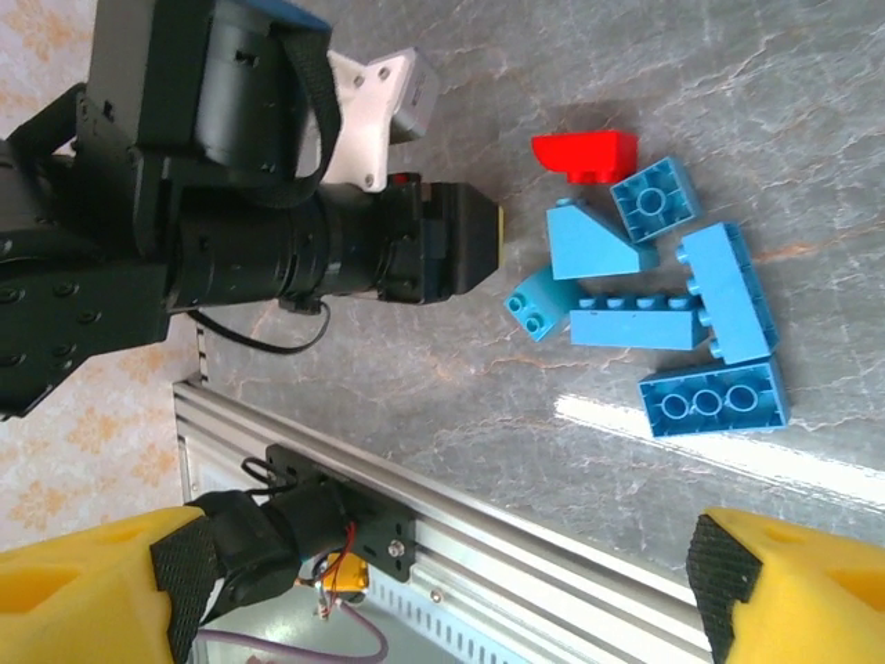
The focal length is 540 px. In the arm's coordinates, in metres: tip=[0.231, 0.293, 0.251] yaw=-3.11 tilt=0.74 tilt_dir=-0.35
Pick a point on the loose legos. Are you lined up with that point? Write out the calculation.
Loose legos: at (719, 284)
Spot straight below the gripper: (736, 335)
Gap right in the picture ~ -0.008 m
Gap up in the picture ~ 0.022 m
Picture right, in the arm's axes = (cos(yaw), sin(yaw)) = (cos(-3.11), sin(-3.11)) = (-1.000, -0.032)
Picture up, in the arm's axes = (-sin(yaw), cos(yaw)) = (0.032, -1.000)
Move = gap right * picture right + gap up * picture up = -0.008 * (-1.000, -0.032) + 0.022 * (0.032, -1.000) = (0.009, -0.022) m
New position = tip + move = (0.231, 0.293) + (0.009, -0.022) = (0.240, 0.271) m
Length of the move = sqrt(0.009**2 + (-0.022)**2) = 0.024 m
Lined up (within 0.02 m)? 0.024 >= 0.02, so no
